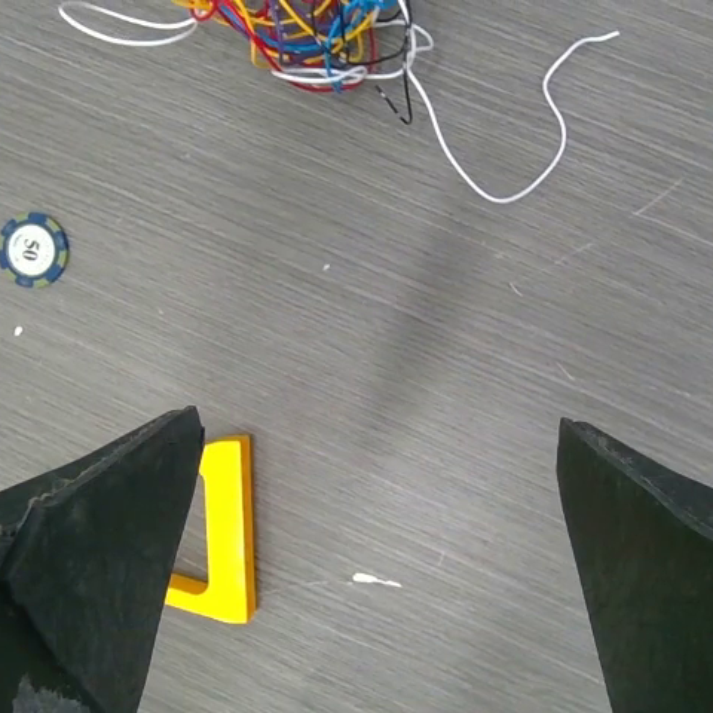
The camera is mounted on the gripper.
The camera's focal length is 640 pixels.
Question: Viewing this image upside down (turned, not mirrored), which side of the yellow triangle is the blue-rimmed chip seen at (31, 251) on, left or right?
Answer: Right.

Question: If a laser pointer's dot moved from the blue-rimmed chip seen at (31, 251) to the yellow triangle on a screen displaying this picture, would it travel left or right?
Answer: Right.

